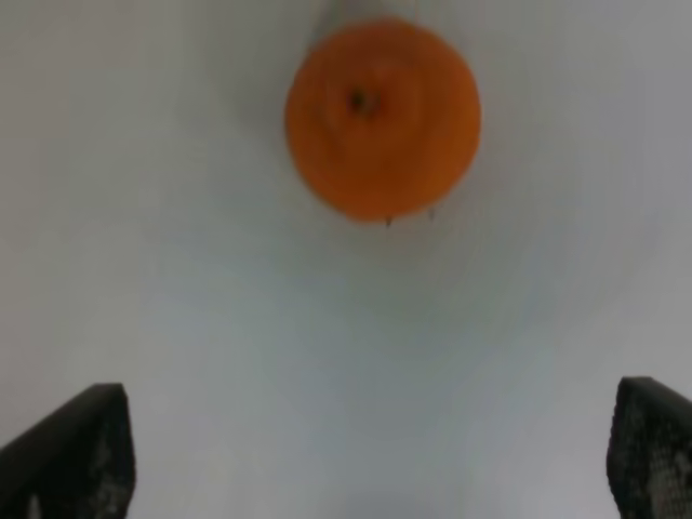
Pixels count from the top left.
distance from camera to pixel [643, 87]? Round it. approximately 32 centimeters
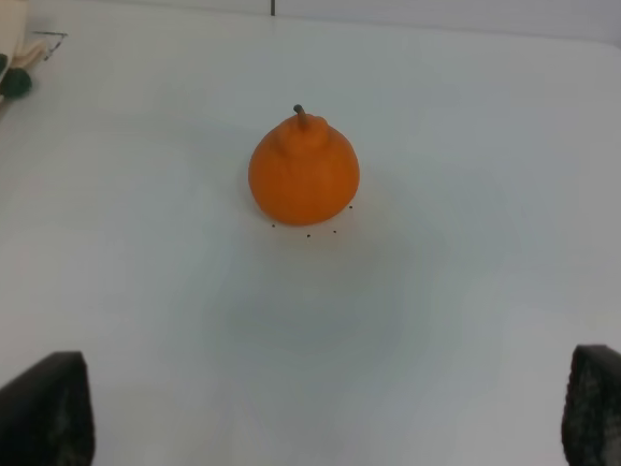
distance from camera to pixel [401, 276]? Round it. approximately 48 centimeters
